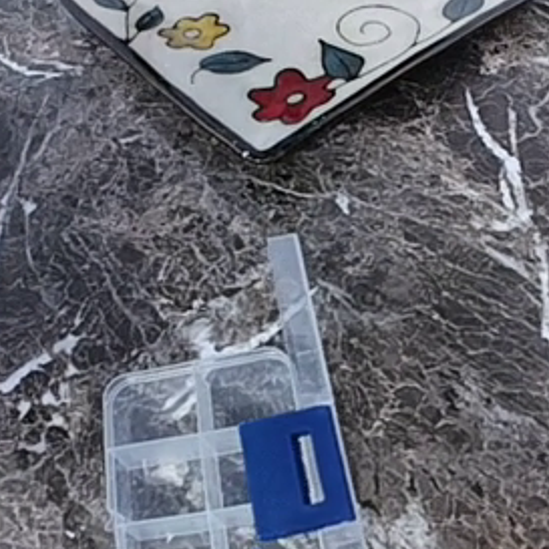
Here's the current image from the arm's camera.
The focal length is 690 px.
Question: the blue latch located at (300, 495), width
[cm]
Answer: 2.0 cm

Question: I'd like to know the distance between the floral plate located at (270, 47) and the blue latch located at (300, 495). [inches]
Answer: 9.6 in

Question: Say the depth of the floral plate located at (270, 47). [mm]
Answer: 314 mm

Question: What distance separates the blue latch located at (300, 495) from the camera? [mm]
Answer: 130 mm

